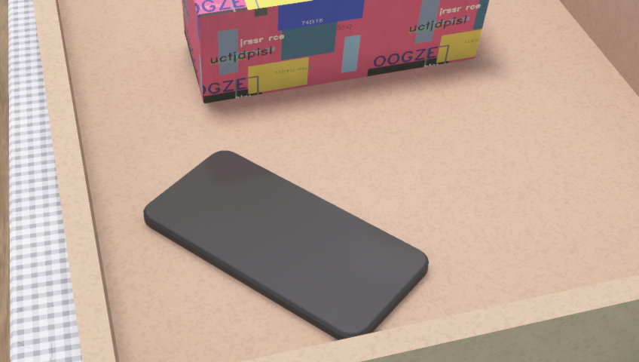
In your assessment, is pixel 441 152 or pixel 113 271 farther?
pixel 441 152

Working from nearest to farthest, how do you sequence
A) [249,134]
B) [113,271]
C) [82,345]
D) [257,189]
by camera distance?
[82,345] → [113,271] → [257,189] → [249,134]

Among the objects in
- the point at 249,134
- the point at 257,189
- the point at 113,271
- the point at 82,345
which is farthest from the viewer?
the point at 249,134

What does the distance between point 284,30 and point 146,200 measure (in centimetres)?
14.2

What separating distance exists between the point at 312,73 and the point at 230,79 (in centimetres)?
5.7

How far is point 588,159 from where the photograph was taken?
0.66 meters

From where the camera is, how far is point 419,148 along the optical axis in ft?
2.19

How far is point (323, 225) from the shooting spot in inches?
23.78

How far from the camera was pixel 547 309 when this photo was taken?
474mm

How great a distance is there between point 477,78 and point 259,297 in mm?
249

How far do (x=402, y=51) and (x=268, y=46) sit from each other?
3.89 inches

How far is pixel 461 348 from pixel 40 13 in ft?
1.16

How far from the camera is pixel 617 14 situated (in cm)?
71.6

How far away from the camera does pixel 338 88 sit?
714mm

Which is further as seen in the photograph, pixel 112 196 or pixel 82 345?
pixel 112 196

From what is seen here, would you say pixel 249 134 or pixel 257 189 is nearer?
pixel 257 189

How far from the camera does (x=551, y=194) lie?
0.64 m

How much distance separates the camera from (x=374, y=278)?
573 mm

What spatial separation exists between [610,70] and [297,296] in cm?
30.9

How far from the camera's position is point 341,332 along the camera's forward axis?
546 millimetres

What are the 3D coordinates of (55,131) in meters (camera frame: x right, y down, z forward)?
(-0.145, -0.027, 0.566)

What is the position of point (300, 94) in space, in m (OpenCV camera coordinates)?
(-0.013, -0.059, 0.709)

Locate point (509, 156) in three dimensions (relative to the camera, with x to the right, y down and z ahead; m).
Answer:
(0.121, -0.016, 0.662)
